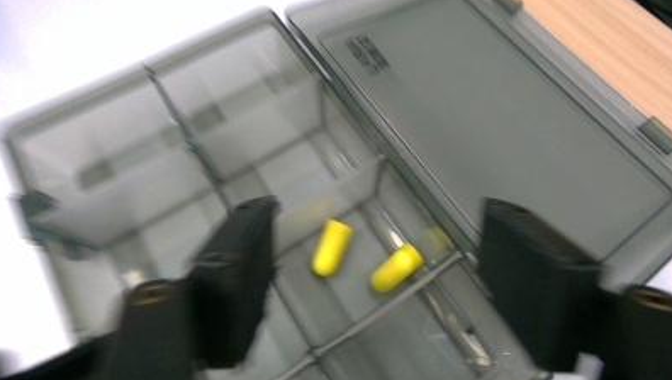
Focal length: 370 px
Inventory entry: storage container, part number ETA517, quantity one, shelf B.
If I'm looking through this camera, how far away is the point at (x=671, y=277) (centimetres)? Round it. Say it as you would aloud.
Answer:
seventeen centimetres
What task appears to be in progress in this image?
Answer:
A gripper appears to be placing small items into, or retrieving them from, a compartmented container.
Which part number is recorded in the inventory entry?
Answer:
The recorded part number is ETA517.
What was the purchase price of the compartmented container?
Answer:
The purchase price cannot be determined from the photo.
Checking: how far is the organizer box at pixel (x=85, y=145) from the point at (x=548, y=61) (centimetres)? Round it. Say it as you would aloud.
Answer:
twenty-five centimetres
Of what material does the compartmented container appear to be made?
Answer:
It appears to be made of transparent plastic.
